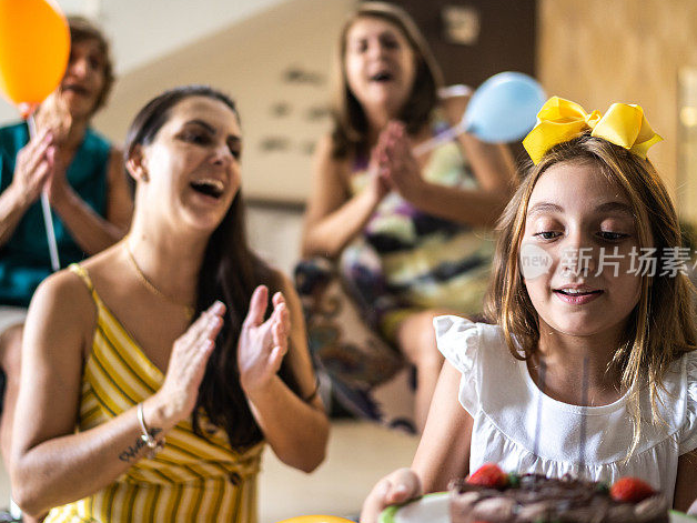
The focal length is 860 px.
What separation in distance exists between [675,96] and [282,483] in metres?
1.78

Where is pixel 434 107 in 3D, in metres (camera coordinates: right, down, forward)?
(0.18, -0.33, 1.85)

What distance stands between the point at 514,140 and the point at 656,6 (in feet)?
8.71

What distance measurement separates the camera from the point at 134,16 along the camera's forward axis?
2323 mm

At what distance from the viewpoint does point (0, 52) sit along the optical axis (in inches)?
53.8

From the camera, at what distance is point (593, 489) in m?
0.56

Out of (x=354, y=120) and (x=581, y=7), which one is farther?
(x=581, y=7)

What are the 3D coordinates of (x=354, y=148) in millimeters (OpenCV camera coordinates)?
(13, -251, 1914)

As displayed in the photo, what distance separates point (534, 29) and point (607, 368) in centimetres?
317

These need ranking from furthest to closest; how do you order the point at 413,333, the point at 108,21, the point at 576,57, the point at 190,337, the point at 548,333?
1. the point at 576,57
2. the point at 108,21
3. the point at 413,333
4. the point at 190,337
5. the point at 548,333

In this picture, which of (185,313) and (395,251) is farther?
(395,251)

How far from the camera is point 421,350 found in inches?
65.6

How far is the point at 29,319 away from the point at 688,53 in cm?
361

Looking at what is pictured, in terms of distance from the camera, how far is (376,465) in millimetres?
2343

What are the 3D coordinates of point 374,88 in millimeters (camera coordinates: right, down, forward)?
(56, -375, 1873)

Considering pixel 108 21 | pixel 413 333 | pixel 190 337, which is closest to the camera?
pixel 190 337

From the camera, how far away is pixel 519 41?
11.9ft

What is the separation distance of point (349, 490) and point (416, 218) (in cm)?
69

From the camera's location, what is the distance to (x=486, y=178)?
1710 millimetres

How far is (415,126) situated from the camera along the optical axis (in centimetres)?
183

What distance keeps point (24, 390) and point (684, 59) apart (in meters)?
3.63

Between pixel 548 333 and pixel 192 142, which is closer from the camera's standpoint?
pixel 548 333

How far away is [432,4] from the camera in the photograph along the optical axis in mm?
3449
